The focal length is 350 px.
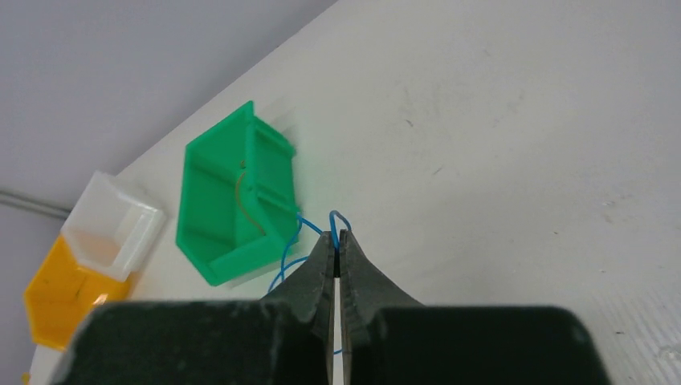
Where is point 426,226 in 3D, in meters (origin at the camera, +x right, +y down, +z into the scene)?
(0.076, 0.028, 0.313)

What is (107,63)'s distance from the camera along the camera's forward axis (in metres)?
0.577

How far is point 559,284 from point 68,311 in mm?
727

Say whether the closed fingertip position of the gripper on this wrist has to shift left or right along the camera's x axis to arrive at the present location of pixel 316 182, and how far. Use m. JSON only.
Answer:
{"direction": "left", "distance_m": 0.027}

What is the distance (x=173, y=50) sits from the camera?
1.901 feet

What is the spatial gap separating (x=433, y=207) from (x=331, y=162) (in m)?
0.143

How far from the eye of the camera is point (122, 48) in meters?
0.561

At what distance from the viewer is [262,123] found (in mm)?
399

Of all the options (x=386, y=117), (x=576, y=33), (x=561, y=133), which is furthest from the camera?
(x=386, y=117)

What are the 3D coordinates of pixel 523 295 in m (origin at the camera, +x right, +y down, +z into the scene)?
(0.132, 0.073, 0.250)

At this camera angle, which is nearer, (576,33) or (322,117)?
(576,33)

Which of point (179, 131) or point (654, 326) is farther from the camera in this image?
point (179, 131)

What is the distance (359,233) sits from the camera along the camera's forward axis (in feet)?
1.148

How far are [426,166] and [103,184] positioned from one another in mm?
568

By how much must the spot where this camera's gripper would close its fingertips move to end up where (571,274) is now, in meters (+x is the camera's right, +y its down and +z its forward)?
(0.161, 0.037, 0.089)

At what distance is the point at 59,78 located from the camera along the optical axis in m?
0.582

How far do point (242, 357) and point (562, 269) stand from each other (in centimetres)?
27.1

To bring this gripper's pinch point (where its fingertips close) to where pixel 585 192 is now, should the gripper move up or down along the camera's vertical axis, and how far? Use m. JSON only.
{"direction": "up", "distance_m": 0.020}

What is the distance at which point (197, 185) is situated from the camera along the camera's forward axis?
428 millimetres

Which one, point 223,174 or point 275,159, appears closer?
point 275,159

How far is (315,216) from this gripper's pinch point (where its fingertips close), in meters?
0.244

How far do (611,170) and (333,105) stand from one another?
0.301 m

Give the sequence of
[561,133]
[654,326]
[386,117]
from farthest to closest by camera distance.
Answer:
[386,117], [561,133], [654,326]

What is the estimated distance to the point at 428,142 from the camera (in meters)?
0.345

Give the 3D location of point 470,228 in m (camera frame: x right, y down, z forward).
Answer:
(0.109, 0.027, 0.290)

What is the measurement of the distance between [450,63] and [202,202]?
1.073ft

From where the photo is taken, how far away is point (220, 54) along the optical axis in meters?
0.601
